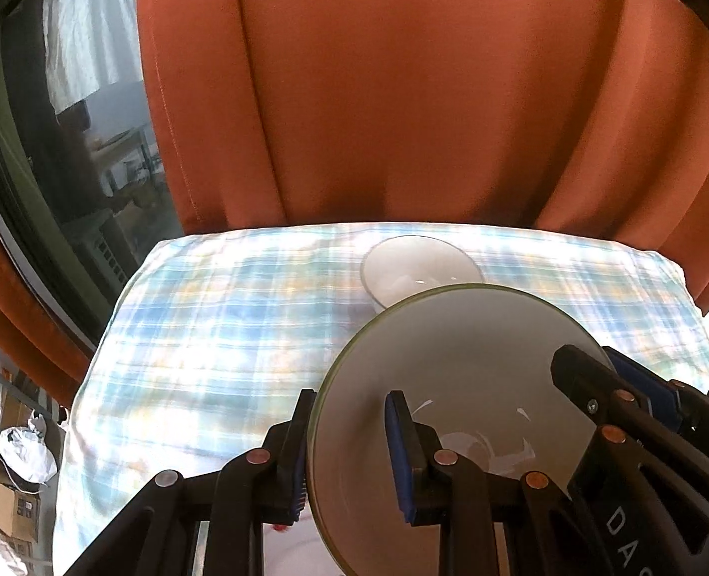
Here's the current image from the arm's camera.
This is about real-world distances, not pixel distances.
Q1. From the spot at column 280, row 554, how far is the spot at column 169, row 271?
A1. 39.9 centimeters

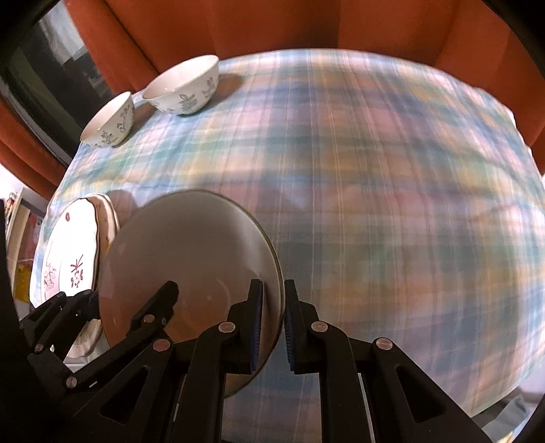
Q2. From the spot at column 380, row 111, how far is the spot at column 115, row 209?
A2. 37.8 centimeters

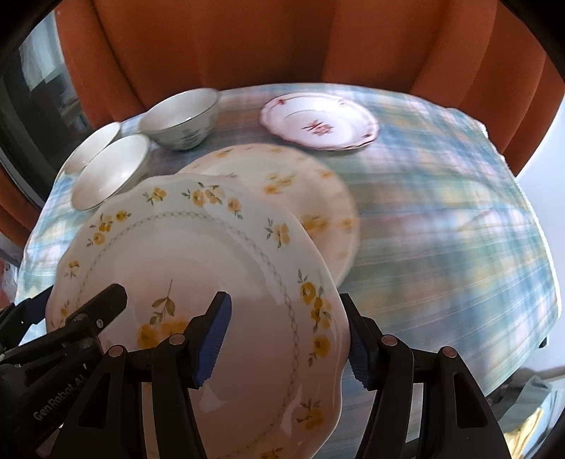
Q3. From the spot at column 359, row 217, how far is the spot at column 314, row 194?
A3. 5.9 centimeters

